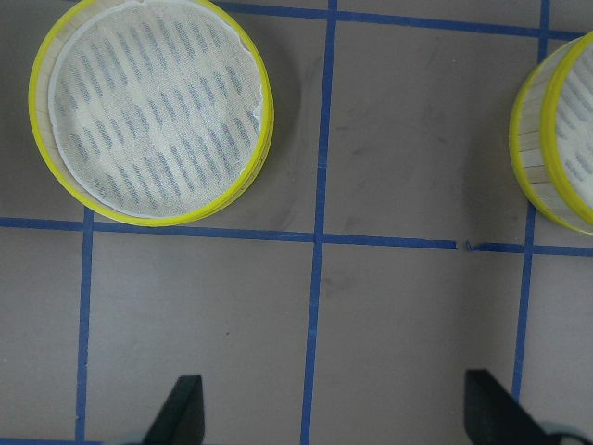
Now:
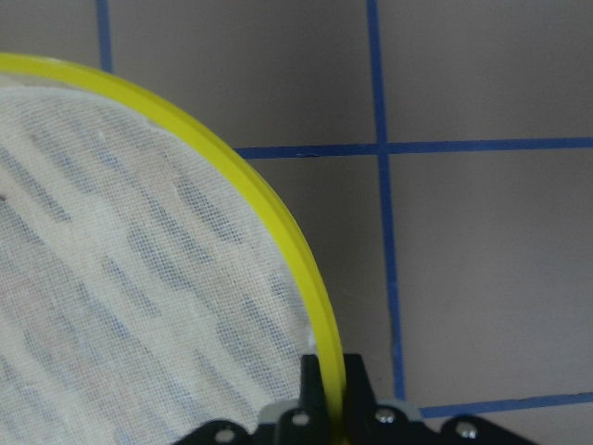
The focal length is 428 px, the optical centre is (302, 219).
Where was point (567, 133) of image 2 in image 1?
out of view
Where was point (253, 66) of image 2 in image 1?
out of view
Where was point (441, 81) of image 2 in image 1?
out of view
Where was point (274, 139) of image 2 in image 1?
[460, 14]
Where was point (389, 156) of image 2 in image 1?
[548, 40]
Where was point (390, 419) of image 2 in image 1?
on the gripper
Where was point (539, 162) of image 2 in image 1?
out of view
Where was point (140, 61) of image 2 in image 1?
out of view
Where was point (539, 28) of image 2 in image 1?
out of view
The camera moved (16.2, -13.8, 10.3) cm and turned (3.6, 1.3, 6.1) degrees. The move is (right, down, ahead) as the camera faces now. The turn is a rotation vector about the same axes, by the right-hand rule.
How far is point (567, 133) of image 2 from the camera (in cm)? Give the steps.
Match in image 1: out of view, so can't triangulate
Estimated depth ≈ 40.1 cm
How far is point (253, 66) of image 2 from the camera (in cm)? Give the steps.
Match in image 1: out of view, so can't triangulate
Estimated depth ≈ 37.7 cm
